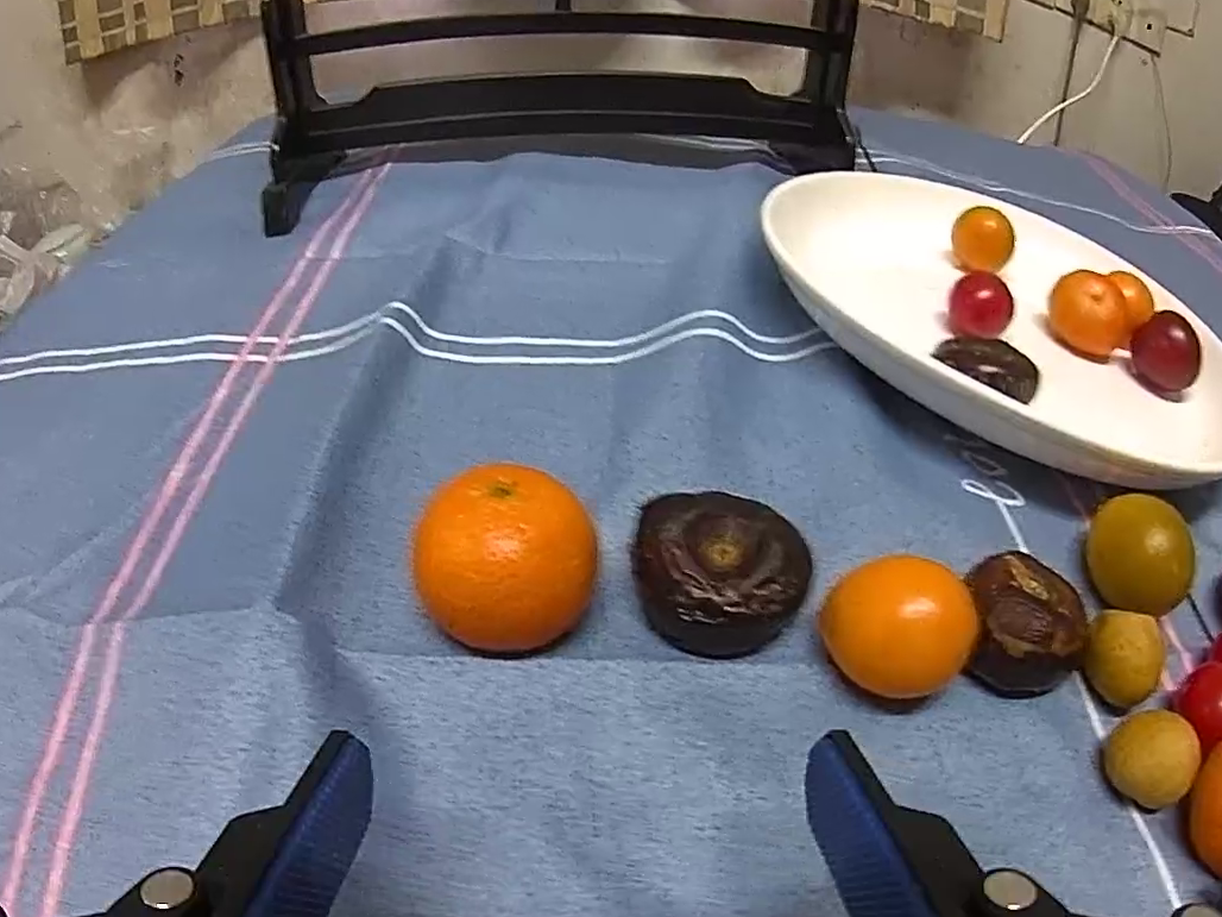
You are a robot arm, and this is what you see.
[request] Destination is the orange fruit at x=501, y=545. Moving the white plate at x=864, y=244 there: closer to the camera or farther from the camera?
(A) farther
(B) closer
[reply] (B)
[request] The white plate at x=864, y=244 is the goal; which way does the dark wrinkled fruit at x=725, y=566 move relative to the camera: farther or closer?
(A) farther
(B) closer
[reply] (A)
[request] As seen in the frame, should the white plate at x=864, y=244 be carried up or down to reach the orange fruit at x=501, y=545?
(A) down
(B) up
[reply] (A)
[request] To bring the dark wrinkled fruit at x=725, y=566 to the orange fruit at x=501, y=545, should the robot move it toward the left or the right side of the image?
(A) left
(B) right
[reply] (A)
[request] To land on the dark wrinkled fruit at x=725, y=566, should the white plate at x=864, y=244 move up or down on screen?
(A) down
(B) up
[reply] (A)
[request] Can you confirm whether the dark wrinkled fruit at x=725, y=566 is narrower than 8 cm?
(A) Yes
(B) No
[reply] (A)
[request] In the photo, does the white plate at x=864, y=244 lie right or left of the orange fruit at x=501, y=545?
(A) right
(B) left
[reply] (A)
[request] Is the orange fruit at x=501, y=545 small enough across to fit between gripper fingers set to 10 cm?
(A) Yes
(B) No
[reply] (A)
